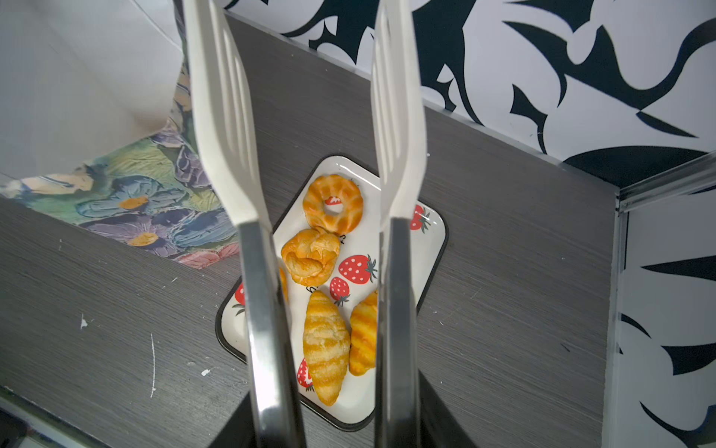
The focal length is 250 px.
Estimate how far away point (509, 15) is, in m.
0.38
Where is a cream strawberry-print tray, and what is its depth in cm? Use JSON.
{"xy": [346, 286], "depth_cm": 41.1}
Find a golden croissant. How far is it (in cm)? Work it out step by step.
Pixel: (326, 339)
Opposite edges: (303, 348), (349, 348)
Apparent size = 349 - 303 = 46 px
True size ≈ 6.4 cm
Depth = focal length * true size / apparent size = 250 * 6.4 / 46 = 34.8 cm
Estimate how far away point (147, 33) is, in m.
0.27
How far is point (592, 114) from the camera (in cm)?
43.0
